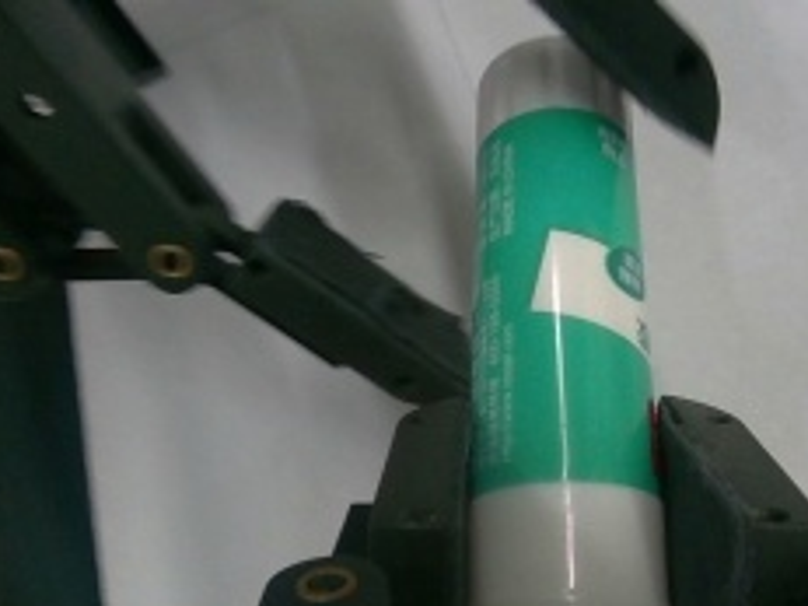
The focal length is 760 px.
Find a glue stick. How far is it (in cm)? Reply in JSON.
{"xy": [564, 506], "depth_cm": 7.6}
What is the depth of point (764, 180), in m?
0.153
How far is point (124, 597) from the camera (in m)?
0.154
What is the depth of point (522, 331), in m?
0.083
